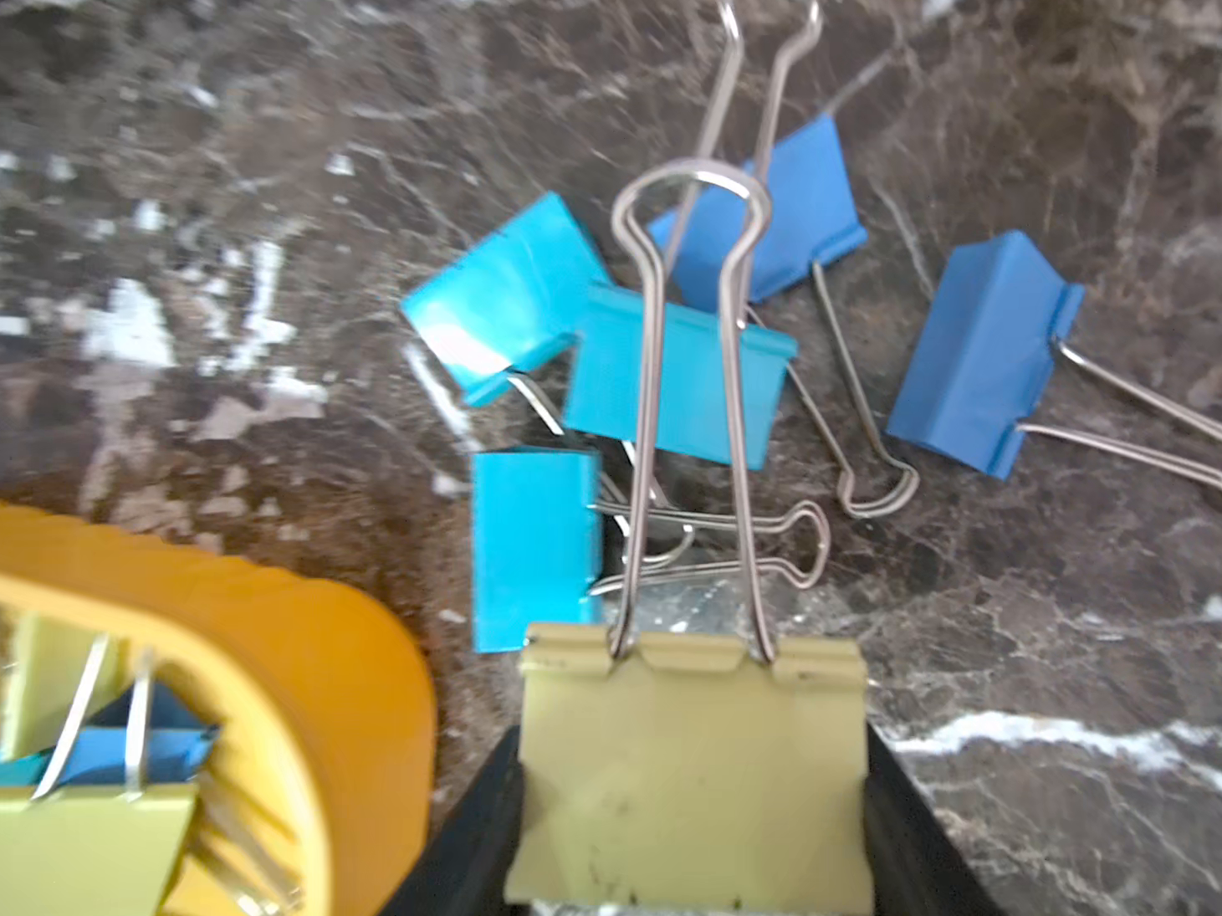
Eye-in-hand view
After exchanging the positions of the blue clip at (494, 316) and the pale yellow metal binder clip at (690, 748), would the camera see the pale yellow metal binder clip at (690, 748) as the nearer of the two?
no

If a robot asked for the item further right, in the camera's view, chose wrongly, which did it take, the pale yellow metal binder clip at (690, 748) or the blue clip at (494, 316)?
the blue clip

In a depth map where nearer surfaces are rendered brighter, which of the pale yellow metal binder clip at (690, 748) or the blue clip at (494, 316) would appear darker?
the blue clip

Going to the blue clip at (494, 316) after the pale yellow metal binder clip at (690, 748), would the gripper head left or right?
left

